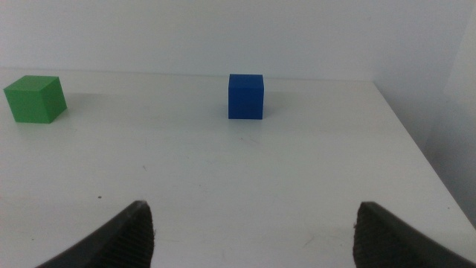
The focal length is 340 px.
**Question:** Verify: TCP axis passes within 1 centimetre of the blue cube at pixel <245, 84>.
**Answer:** nope

**Question:** In this picture, the green cube at pixel <35, 97> is left of the gripper or right?
**Answer:** left

**Question:** If the hand keeps moving straight where it points, how far until the fingertips are level with the blue cube at pixel <245, 84>?
**Answer:** 37.2 centimetres

**Question:** Along the gripper's pointing direction, how far is the fingertip plane from the green cube at pixel <35, 97>?
**Answer:** 34.0 centimetres

